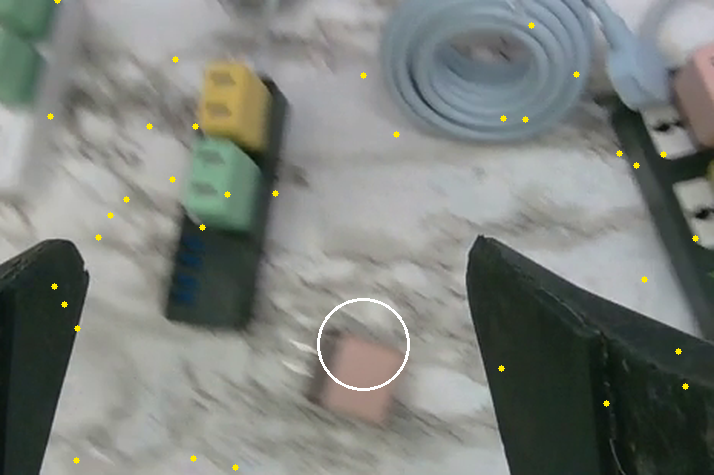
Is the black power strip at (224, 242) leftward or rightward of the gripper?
left
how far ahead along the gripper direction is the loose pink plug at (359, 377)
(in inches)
2.4 in
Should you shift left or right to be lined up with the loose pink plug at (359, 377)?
right
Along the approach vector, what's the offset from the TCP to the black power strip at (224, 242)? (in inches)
5.4 in
